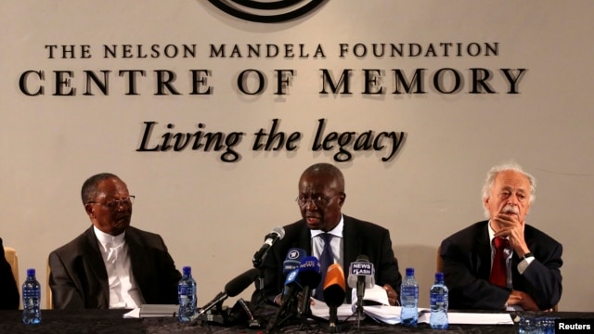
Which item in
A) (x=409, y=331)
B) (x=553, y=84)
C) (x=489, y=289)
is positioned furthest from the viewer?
(x=553, y=84)

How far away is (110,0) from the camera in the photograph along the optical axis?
34.9 feet

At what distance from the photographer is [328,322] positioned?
7160 mm

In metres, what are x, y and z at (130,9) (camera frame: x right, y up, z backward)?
(-1.01, 0.96, -10.62)

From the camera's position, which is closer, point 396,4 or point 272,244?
point 272,244

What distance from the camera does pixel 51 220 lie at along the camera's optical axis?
10.8 m

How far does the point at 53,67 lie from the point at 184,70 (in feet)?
2.68

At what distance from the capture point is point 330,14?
413 inches

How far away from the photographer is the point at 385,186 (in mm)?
10555

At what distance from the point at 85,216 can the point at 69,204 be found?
128 millimetres

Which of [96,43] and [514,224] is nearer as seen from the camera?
[514,224]

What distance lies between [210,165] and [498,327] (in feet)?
13.0

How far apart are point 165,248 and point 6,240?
68.6 inches

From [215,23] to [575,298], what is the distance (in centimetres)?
275

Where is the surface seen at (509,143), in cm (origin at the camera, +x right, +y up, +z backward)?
(127, 14, -1047)

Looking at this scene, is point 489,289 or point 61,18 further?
point 61,18

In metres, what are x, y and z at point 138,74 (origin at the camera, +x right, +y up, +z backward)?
(-0.97, 0.56, -10.66)

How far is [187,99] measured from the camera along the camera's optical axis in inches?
418

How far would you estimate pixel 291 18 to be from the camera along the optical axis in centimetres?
1053

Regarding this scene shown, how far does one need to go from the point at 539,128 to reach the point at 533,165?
23 centimetres

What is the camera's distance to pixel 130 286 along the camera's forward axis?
9.19 m

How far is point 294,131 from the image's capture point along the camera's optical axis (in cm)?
1057

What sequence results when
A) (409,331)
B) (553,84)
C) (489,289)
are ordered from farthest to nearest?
1. (553,84)
2. (489,289)
3. (409,331)
